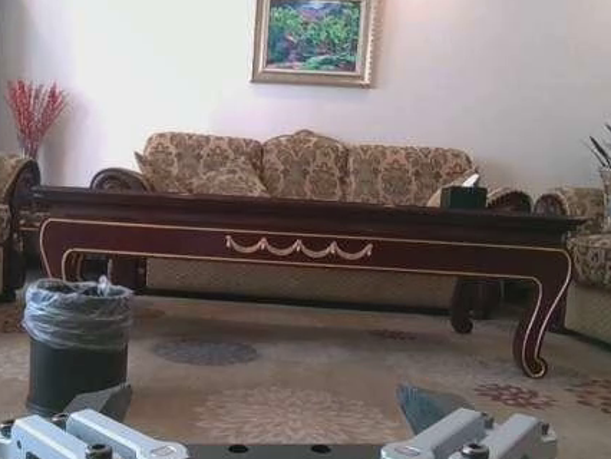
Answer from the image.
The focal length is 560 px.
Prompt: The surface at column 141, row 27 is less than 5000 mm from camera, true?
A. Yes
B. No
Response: A. Yes

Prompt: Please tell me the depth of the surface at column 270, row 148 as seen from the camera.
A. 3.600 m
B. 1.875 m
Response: A. 3.600 m

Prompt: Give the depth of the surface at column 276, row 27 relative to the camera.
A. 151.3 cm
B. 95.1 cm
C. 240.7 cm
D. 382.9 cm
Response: D. 382.9 cm

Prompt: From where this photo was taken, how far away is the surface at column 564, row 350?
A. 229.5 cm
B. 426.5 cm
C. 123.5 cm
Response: A. 229.5 cm

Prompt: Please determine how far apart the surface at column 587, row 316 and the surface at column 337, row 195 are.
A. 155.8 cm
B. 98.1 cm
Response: A. 155.8 cm

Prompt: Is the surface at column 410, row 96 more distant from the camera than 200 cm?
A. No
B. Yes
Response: B. Yes

